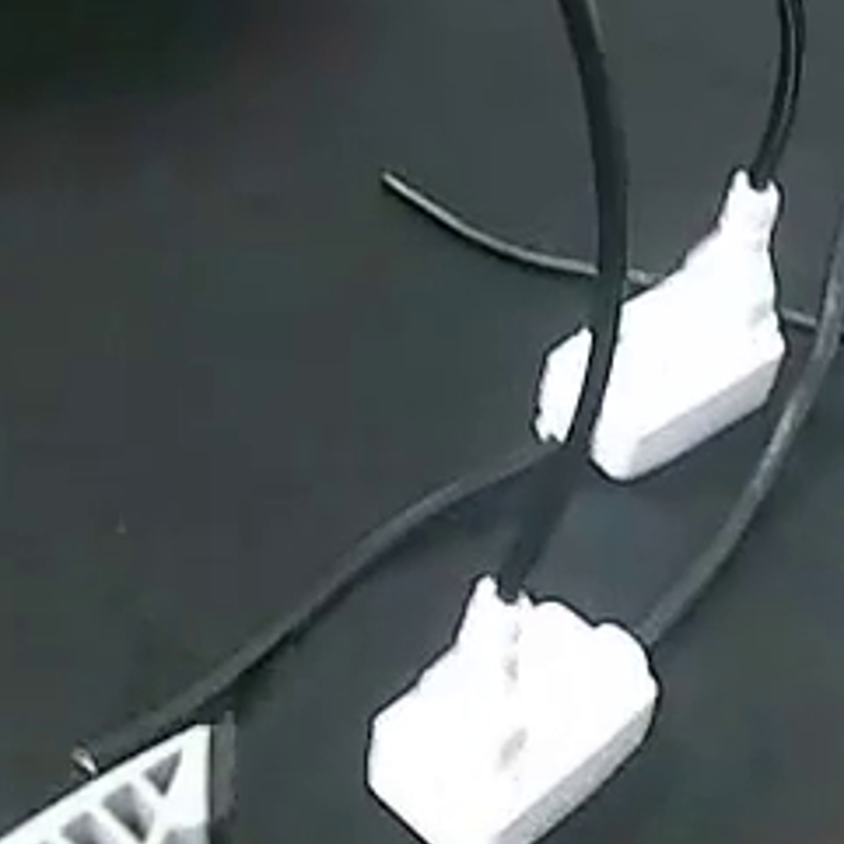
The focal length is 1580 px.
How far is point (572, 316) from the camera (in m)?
0.360
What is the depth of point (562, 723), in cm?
27.3
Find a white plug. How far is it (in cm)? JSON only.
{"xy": [534, 709], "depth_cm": 27.1}
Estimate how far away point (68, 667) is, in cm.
29.8
